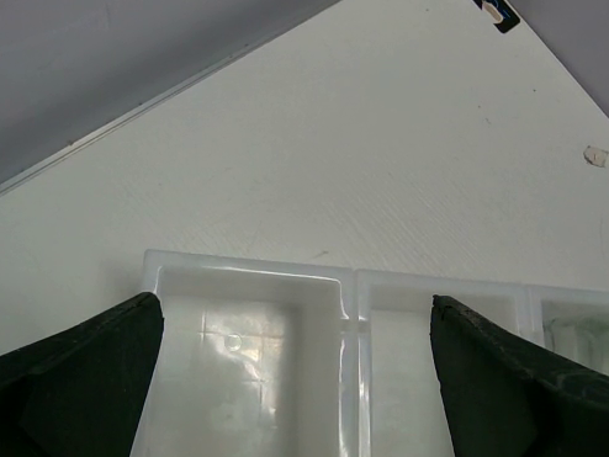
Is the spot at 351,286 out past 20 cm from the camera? yes
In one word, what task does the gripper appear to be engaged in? Sorting
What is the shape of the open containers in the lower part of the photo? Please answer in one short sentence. They are rectangular with rounded corners.
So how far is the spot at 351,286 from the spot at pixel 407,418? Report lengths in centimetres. 12.9
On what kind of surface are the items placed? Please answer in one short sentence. They are on a flat, off-white surface with some scuffs and marks.
